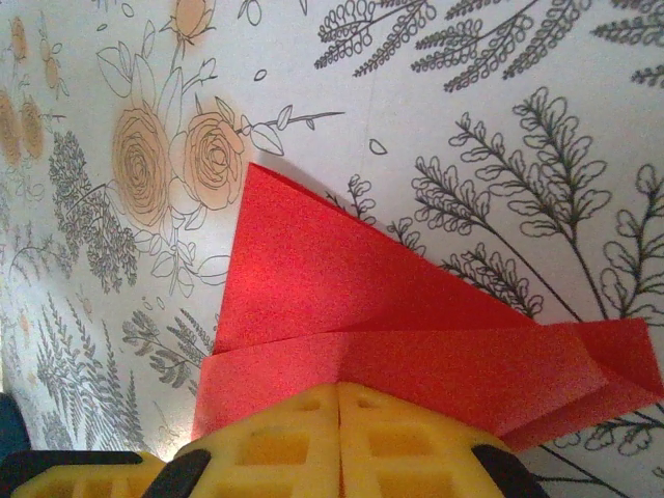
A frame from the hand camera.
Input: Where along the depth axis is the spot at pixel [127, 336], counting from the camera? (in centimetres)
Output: 16.6 cm
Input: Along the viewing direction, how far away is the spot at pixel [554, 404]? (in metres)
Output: 0.062 m
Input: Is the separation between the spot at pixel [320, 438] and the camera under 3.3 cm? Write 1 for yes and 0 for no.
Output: 0
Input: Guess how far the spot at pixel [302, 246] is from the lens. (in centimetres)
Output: 9.0 cm
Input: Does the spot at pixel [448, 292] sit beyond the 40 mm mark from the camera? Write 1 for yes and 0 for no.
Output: 1
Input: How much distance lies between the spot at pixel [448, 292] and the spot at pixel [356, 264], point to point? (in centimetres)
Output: 2.0 cm
